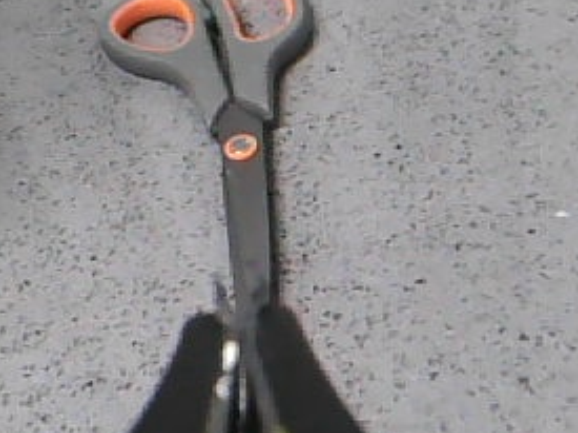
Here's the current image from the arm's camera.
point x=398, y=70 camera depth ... 14.1 inches
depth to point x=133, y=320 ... 11.5 inches
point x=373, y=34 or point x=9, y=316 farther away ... point x=373, y=34
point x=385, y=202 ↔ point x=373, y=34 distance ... 3.5 inches
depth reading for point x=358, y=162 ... 12.9 inches
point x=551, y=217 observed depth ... 11.7 inches
